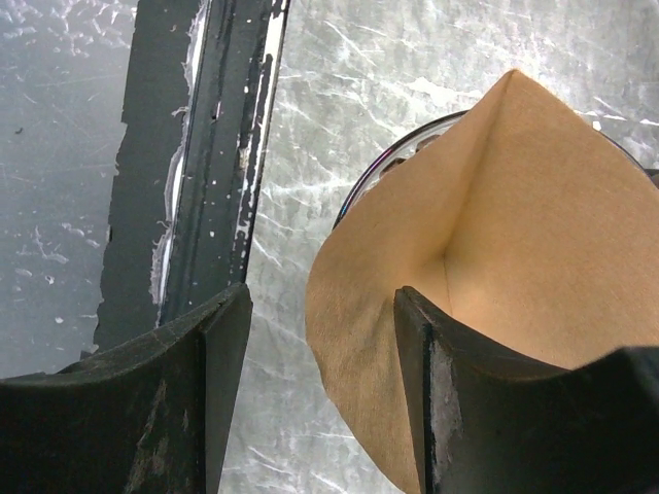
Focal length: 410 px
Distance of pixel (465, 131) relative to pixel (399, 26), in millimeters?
roughly 246 mm
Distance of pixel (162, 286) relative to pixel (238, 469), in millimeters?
roughly 164 mm
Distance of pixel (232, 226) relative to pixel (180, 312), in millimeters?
roughly 81 mm
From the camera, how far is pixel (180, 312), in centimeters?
32.8 cm.
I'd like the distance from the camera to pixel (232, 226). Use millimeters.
Maybe 325 mm.
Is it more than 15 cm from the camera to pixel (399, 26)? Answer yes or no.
yes
